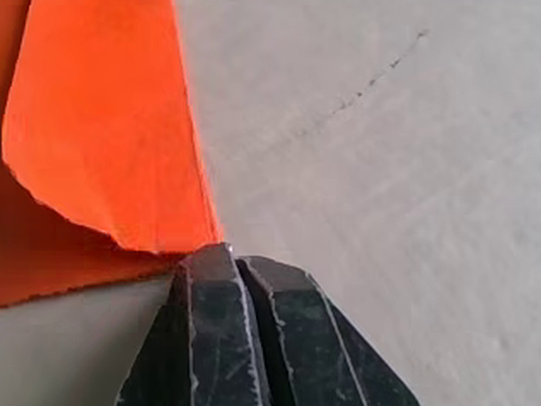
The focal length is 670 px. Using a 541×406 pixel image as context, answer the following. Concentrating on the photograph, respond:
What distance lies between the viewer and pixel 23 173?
10.4cm

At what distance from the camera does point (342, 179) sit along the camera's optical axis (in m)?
0.120

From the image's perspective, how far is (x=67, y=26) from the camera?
0.442ft

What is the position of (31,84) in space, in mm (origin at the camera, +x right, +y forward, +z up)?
(-45, 121, 22)

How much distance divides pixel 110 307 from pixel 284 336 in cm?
4.3

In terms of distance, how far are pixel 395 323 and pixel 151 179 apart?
46mm

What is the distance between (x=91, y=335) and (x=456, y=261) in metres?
0.060

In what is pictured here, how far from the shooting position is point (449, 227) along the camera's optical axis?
0.117 meters

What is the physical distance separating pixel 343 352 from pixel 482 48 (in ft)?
0.290

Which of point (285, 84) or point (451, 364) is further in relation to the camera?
point (285, 84)

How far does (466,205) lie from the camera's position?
11.9 cm

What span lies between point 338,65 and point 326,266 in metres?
0.044

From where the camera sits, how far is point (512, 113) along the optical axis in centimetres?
13.0

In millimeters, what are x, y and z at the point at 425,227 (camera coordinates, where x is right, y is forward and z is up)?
(26, 116, -4)

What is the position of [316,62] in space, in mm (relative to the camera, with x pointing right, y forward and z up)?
(9, 135, 28)

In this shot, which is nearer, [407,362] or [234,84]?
[407,362]

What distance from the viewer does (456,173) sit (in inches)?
4.83

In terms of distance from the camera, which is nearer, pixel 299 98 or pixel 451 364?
pixel 451 364

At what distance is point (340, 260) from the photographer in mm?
112

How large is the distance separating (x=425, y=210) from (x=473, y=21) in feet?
0.158

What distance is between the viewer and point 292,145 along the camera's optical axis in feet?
0.406
